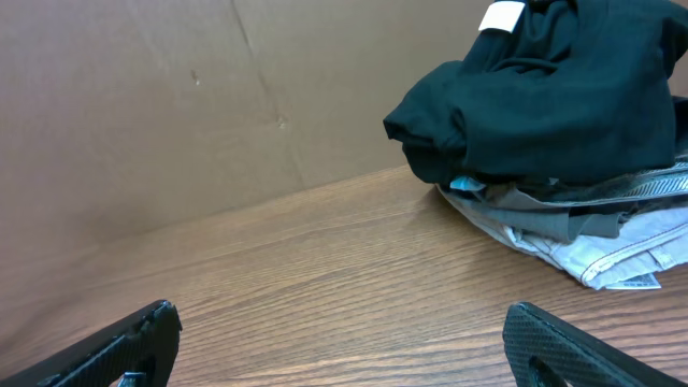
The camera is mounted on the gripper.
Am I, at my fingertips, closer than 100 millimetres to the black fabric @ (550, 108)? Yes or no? no
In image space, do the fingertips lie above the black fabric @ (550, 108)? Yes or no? no
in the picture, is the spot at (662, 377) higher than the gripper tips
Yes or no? no
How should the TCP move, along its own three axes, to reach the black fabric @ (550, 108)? 150 millimetres to the right; 23 millimetres up; 181 millimetres forward
